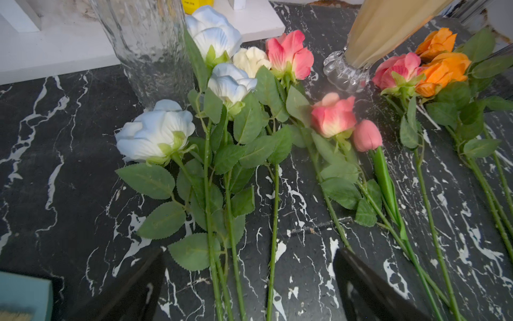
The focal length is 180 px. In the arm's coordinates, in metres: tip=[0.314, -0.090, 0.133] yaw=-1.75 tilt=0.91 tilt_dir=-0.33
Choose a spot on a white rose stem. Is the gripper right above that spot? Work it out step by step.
White rose stem: at (227, 178)
Spot straight below the gripper: (230, 250)
Gap right in the picture ~ -0.009 m
Gap up in the picture ~ 0.075 m
Picture right, in the arm's axes = (cos(yaw), sin(yaw)) = (cos(-1.75), sin(-1.75)) = (-0.178, -0.984)
Picture up, in the arm's axes = (-sin(yaw), cos(yaw)) = (0.984, -0.178)
Move = gap right * picture right + gap up * picture up = -0.009 * (-0.178, -0.984) + 0.075 * (0.984, -0.178) = (0.075, -0.004) m
Goal = tip + move = (0.314, -0.090) + (0.075, -0.004) = (0.389, -0.094) m
Distance to move = sqrt(0.075**2 + (-0.004)**2) = 0.075 m
Lined up (within 0.02 m)? 0.075 >= 0.02, so no
